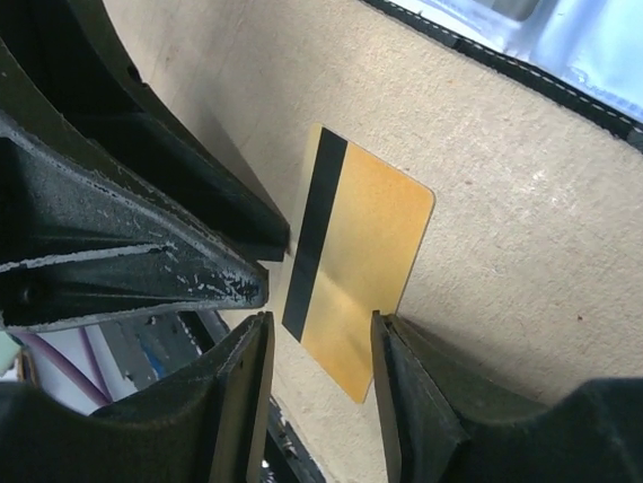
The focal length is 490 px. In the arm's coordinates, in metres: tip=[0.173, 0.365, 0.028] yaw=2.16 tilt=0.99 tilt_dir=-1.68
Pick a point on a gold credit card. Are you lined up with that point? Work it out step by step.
Gold credit card: pixel (366, 217)
Where the gripper would land if lowered vertically: (363, 291)
Offset right in the picture ≈ 0.001 m
Offset up in the picture ≈ 0.025 m
Picture right, in the arm's axes = (cos(yaw), sin(yaw)) = (cos(2.16), sin(2.16)) = (-0.556, 0.831)
Picture up, in the arm's axes = (-sin(yaw), cos(yaw)) = (-0.831, -0.556)
Move = offset right × picture right + offset up × picture up = 0.001 × (-0.556, 0.831) + 0.025 × (-0.831, -0.556) = (-0.021, -0.013) m
Target = tip + move = (0.173, 0.365) + (-0.021, -0.013) = (0.152, 0.352) m
Distance to move = √((-0.021)² + (-0.013)²) = 0.025 m
Lined up (within 0.02 m)? 0.025 ≥ 0.02, so no
